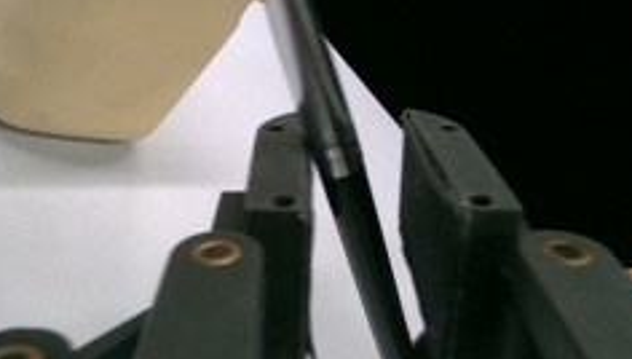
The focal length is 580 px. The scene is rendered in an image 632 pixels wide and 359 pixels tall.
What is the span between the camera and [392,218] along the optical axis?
0.415 m

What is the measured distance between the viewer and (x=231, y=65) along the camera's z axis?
1.318 ft

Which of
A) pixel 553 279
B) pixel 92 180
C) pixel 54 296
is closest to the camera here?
pixel 553 279

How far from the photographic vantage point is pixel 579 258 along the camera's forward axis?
7.1cm

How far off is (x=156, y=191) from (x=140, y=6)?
0.086 meters

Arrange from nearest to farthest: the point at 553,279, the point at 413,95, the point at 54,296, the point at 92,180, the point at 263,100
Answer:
the point at 553,279 < the point at 54,296 < the point at 92,180 < the point at 263,100 < the point at 413,95

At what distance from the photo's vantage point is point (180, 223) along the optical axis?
245 millimetres

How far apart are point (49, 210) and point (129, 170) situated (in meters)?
0.050

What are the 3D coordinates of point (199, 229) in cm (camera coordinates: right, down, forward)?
(-5.0, 2.1, 25.1)

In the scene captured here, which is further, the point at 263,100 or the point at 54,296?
the point at 263,100

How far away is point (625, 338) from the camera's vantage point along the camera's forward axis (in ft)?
0.191

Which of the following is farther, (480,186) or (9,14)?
(9,14)

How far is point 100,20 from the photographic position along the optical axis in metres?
0.186

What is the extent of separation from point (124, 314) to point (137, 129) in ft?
0.274

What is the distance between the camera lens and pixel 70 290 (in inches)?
7.26

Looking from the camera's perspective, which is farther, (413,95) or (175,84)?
(413,95)

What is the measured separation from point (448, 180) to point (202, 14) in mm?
152

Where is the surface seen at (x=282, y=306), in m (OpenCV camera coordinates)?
(-0.005, 0.017, 0.079)

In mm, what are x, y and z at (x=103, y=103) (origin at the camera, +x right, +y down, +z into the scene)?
(-81, -29, 218)

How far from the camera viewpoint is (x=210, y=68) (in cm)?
37.2

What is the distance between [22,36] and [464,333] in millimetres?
171

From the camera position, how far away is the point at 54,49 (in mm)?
188

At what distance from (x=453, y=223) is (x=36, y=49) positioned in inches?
6.44
